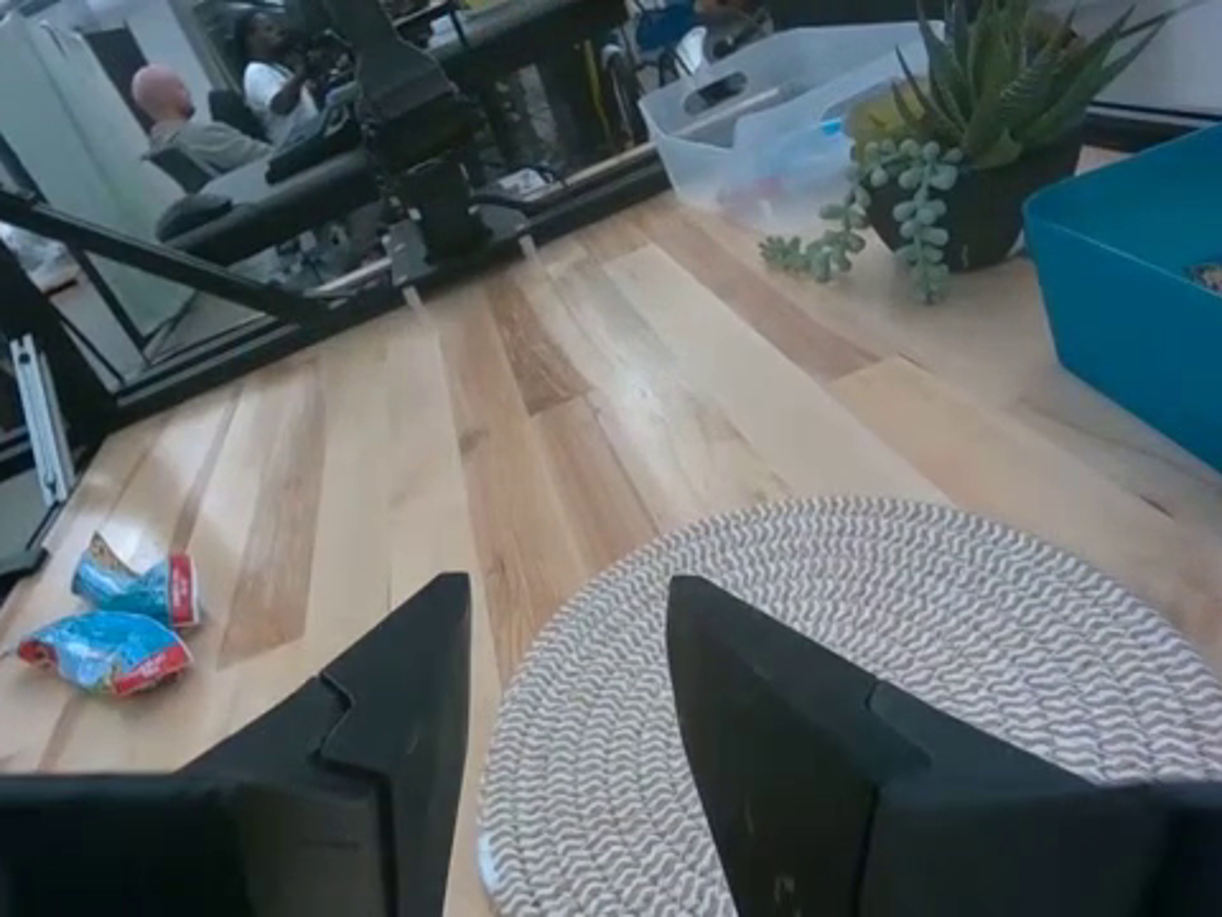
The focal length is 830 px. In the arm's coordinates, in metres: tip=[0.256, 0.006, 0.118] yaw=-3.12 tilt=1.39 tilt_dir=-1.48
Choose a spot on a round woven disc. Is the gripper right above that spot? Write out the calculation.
Round woven disc: at (933, 594)
Spot straight below the gripper: below the image
Gap right in the image ≈ 0.084 m
Gap up in the image ≈ 0.110 m
Image right, in the arm's axes = (cos(yaw), sin(yaw)) = (cos(-3.12), sin(-3.12)) = (-1.000, -0.022)
Image up, in the arm's axes = (-sin(yaw), cos(yaw)) = (0.022, -1.000)
Move = gap right × image right + gap up × image up = 0.084 × (-1.000, -0.022) + 0.110 × (0.022, -1.000) = (-0.082, -0.112) m
Goal = tip + move = (0.256, 0.006) + (-0.082, -0.112) = (0.174, -0.106) m
Length of the move = √((-0.082)² + (-0.112)²) = 0.139 m
Lined up (within 0.02 m)? 0.139 ≥ 0.02, so no
